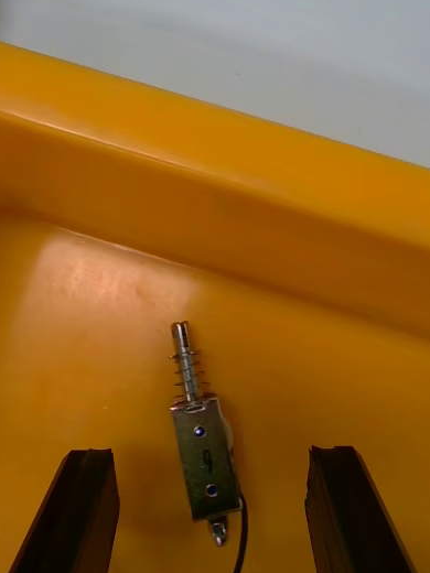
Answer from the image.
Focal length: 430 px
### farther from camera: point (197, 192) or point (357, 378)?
point (357, 378)

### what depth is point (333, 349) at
The depth is 0.139 m.

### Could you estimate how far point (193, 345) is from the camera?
0.138 m, roughly.

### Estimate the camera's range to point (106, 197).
Point (106, 197) sits about 0.102 m away.

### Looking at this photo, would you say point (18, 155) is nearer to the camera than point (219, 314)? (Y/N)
Y

